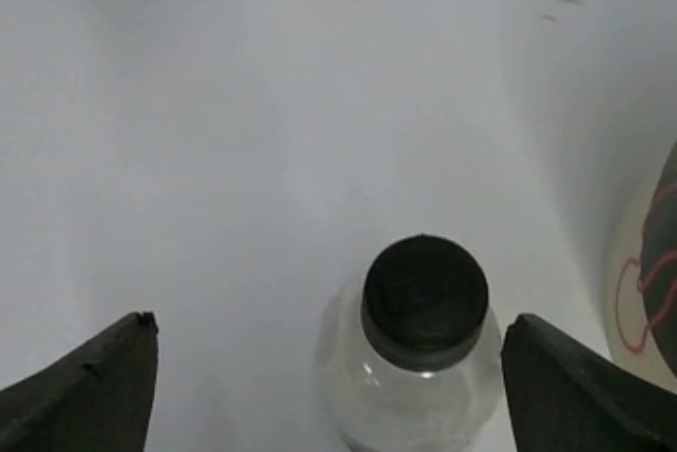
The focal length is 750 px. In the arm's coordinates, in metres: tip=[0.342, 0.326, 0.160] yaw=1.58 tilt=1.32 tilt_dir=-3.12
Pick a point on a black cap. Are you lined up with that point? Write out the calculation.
Black cap: pixel (426, 285)
Spot straight below the gripper: (340, 413)
Offset right in the picture ≈ 0.022 m
Offset up in the picture ≈ 0.019 m
Picture right, in the arm's axes = (cos(yaw), sin(yaw)) = (cos(1.58), sin(1.58)) = (-0.009, 1.000)
Picture up, in the arm's axes = (-sin(yaw), cos(yaw)) = (-1.000, -0.009)
Move = offset right * picture right + offset up * picture up = 0.022 * (-0.009, 1.000) + 0.019 * (-1.000, -0.009) = (-0.019, 0.022) m
Goal = tip + move = (0.342, 0.326) + (-0.019, 0.022) = (0.323, 0.348) m
Length of the move = sqrt((-0.019)^2 + 0.022^2) = 0.029 m
Lined up (within 0.02 m)? 0.029 >= 0.02, so no
